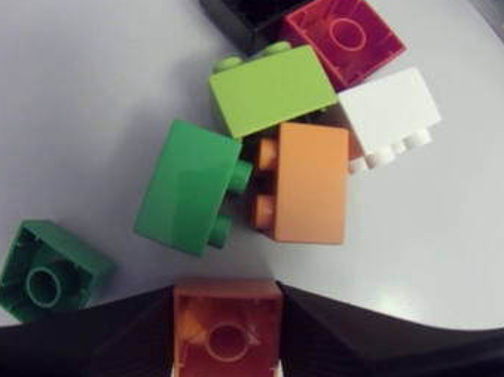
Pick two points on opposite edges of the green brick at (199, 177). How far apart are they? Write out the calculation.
True size ≈ 3.1 cm
Edge pixels: (174, 246), (216, 133)
Size in the image = √((216 - 174)² + (246 - 133)²) = 121 px
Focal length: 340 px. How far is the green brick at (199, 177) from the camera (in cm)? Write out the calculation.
Distance from the camera = focal length · true size / size in the image = 340 · 3.1 / 121 = 8.7 cm
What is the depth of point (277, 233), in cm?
8.6
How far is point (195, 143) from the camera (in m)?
0.09
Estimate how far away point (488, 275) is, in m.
0.12
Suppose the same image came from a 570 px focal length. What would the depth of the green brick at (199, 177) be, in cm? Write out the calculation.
Distance from the camera = focal length · true size / size in the image = 570 · 3.1 / 121 = 14.6 cm
